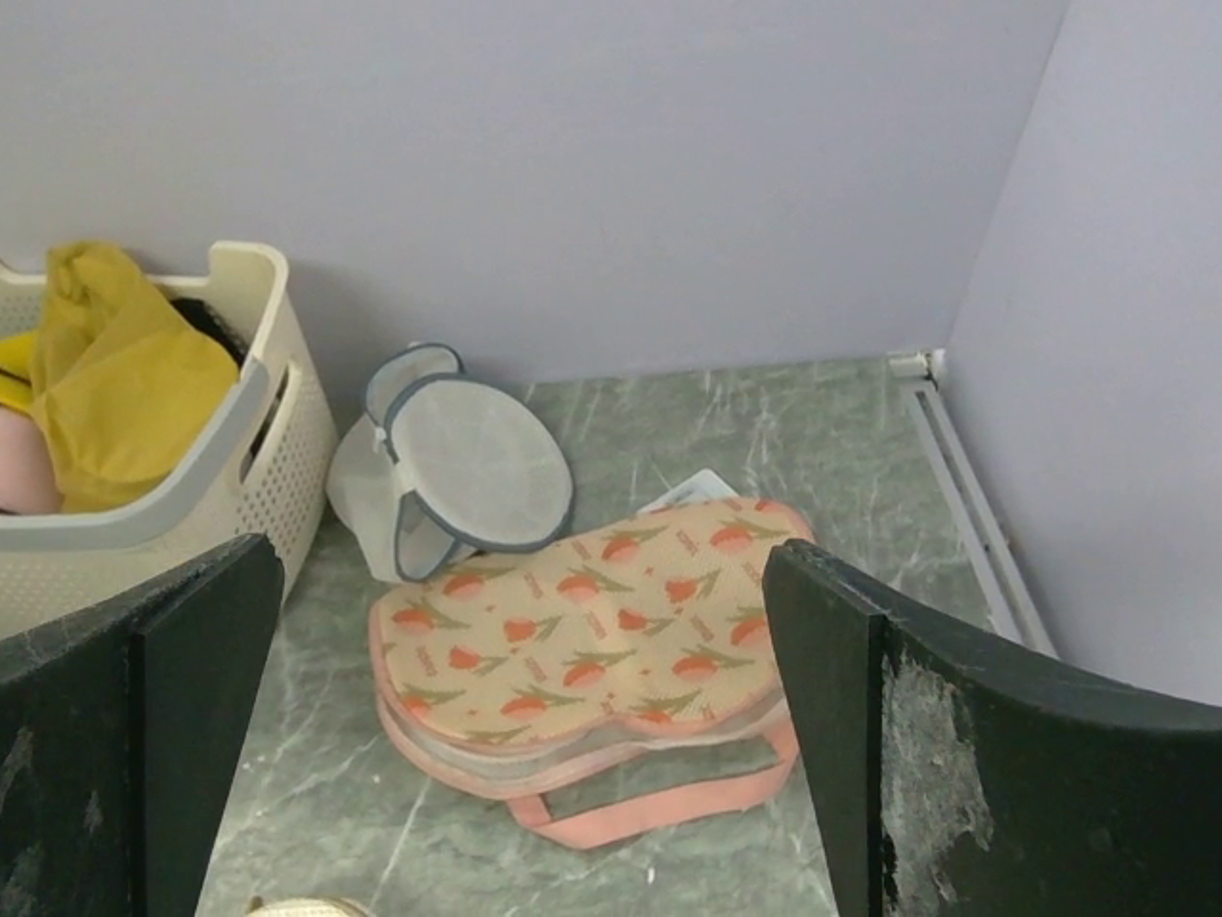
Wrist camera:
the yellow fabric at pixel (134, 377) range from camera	24.0 in
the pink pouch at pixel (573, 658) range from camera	22.5 in
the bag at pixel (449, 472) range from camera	24.3 in
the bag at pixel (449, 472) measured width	7.0 in
